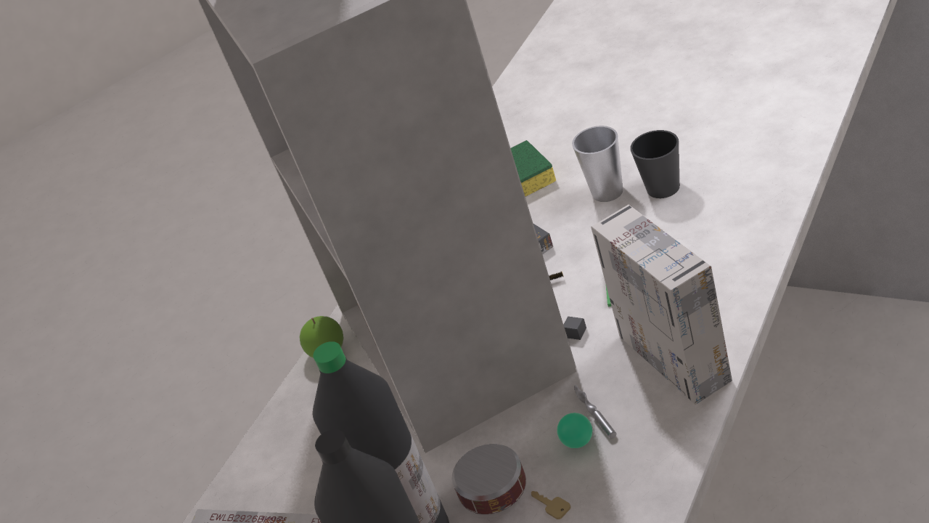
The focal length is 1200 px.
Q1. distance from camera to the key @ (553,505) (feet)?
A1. Approx. 4.6 ft

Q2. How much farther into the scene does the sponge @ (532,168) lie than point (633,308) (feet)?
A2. Approx. 1.2 ft

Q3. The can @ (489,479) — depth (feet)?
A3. Approx. 4.7 ft

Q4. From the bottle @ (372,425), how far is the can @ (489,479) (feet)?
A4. Approx. 0.7 ft

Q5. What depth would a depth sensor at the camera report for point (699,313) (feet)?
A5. Approx. 4.6 ft

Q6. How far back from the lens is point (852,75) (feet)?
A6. Approx. 6.2 ft

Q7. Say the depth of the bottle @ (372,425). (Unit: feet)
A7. Approx. 4.1 ft

